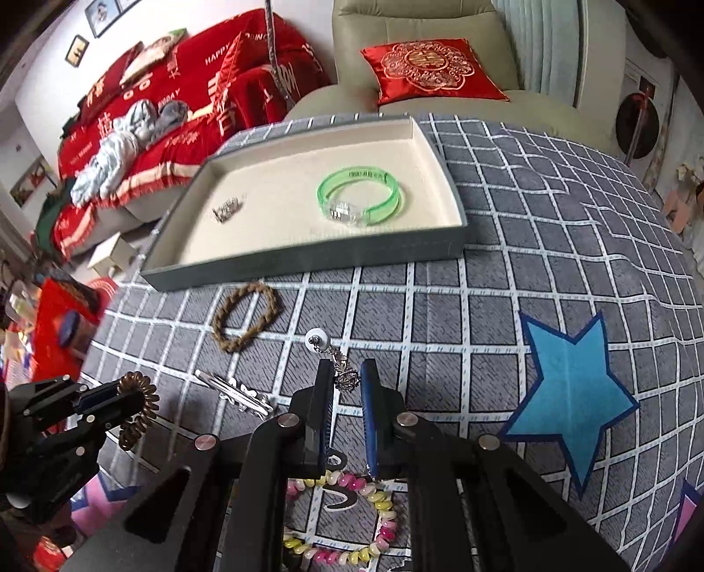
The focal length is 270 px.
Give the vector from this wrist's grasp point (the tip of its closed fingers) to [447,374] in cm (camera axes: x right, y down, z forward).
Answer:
(6.1, 0.8, 2.2)

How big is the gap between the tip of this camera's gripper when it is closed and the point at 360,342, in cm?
4.6

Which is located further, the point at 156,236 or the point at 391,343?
the point at 156,236

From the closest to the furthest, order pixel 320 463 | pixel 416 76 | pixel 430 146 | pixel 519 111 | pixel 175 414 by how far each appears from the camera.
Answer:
pixel 320 463
pixel 175 414
pixel 430 146
pixel 519 111
pixel 416 76

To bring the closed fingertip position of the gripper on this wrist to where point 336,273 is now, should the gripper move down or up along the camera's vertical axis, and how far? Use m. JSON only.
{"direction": "up", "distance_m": 0.057}

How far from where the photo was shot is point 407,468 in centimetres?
6.1

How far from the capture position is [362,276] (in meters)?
0.199

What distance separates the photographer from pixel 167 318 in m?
0.217

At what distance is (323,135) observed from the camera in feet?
0.973

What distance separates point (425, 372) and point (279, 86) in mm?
916

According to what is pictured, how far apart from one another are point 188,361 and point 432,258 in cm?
20.7

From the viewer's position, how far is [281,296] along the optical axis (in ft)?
0.666

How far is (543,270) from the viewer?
6.78 inches

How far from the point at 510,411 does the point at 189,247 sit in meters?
0.323

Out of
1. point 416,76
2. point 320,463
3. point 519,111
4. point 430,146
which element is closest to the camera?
point 320,463

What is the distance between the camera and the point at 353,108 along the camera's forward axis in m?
0.576

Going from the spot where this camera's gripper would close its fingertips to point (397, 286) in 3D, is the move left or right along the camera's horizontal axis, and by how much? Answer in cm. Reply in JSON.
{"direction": "right", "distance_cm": 3.6}

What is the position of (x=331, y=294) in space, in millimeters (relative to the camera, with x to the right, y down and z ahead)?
(-9, -4, 196)

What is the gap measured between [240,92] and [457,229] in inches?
33.60

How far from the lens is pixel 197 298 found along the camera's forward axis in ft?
0.721

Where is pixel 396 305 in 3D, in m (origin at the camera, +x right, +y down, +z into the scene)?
(0.035, 0.003, 0.182)

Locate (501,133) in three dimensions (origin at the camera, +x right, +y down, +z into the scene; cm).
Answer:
(22.4, -23.8, 28.3)

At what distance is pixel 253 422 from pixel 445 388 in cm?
12.2

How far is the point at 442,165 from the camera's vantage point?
0.679 feet

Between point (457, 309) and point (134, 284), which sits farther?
point (134, 284)

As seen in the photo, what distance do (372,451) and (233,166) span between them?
1.272ft

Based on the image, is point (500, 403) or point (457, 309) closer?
point (500, 403)
